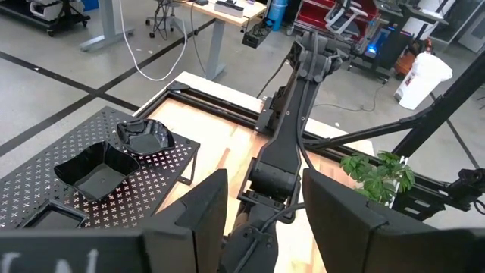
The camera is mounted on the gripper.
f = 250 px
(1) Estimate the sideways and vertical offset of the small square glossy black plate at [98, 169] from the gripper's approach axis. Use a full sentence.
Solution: To line the gripper up with the small square glossy black plate at [98, 169] in its own frame, it should move 24.5 cm to the left and 12.5 cm down.
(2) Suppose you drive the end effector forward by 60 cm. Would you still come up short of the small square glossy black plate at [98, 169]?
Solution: no
